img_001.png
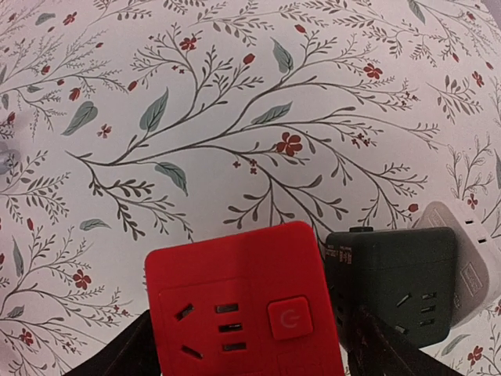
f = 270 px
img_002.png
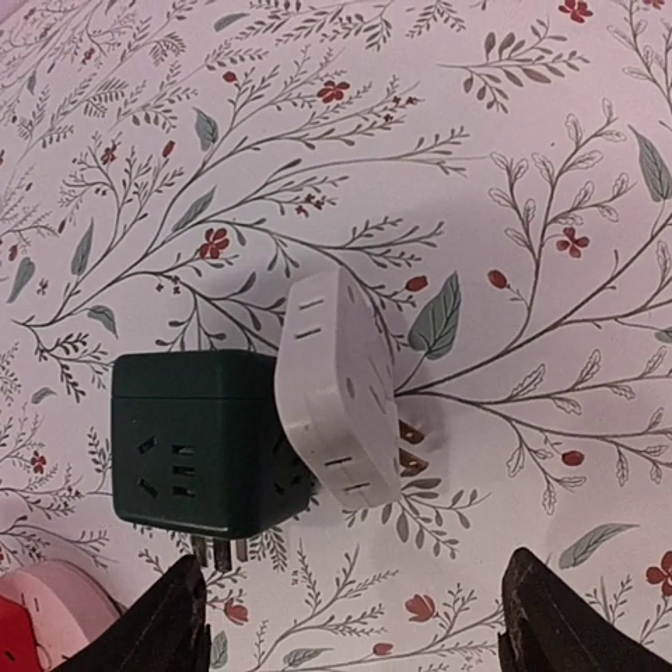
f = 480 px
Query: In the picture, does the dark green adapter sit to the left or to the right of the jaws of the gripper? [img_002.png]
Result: left
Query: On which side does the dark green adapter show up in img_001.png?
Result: right
